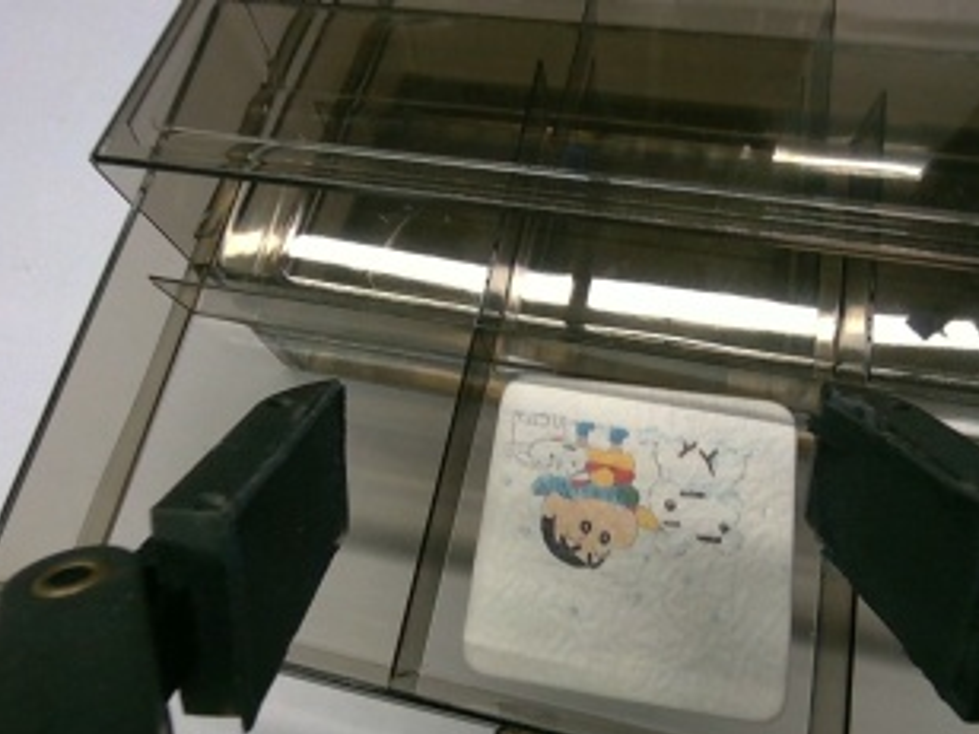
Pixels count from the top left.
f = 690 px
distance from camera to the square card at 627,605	4.9 in.
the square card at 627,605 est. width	2.2 in.
